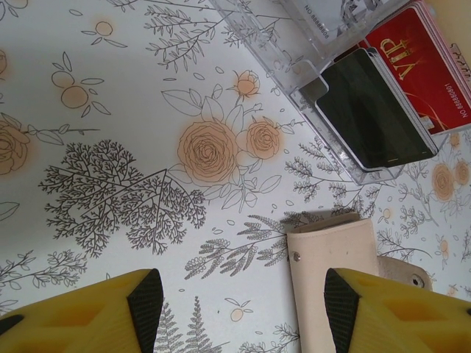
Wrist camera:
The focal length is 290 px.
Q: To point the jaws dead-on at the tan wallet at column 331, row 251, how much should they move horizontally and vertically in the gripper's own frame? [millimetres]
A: Right 62 mm, down 59 mm.
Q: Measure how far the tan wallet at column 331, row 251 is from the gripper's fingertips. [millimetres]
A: 120 mm.
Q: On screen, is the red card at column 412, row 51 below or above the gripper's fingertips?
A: Above.
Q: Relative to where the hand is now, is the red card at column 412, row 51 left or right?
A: Right.
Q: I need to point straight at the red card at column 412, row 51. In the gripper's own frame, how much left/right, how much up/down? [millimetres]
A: Right 104 mm, up 65 mm.
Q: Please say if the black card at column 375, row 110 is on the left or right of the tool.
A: Right.
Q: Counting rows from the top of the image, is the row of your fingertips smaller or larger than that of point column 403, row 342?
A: Smaller.
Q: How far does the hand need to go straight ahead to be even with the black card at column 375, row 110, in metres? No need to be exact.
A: 0.12 m.
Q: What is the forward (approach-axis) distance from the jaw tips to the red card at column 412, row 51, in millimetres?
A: 120 mm.
